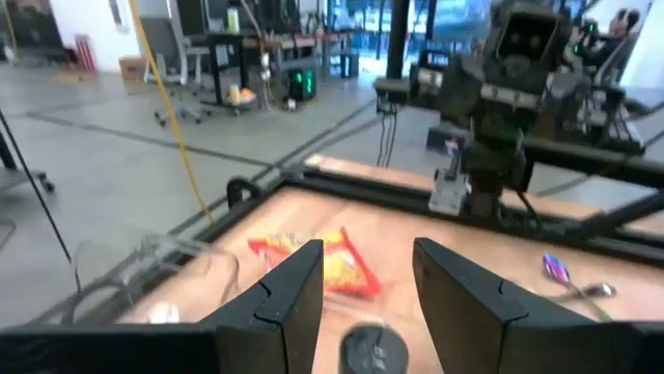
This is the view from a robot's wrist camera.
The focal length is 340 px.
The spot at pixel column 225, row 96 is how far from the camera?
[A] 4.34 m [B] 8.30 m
[A] 4.34 m
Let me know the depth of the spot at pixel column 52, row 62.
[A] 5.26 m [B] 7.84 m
[A] 5.26 m
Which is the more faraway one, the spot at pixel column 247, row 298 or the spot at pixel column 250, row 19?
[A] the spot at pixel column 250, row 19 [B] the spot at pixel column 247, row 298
[A] the spot at pixel column 250, row 19
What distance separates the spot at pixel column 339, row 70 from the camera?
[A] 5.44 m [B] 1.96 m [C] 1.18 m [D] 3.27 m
[A] 5.44 m
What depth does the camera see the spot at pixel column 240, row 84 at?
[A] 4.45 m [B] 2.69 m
[A] 4.45 m
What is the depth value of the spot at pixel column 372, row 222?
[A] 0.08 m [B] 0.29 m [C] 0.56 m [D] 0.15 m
[C] 0.56 m
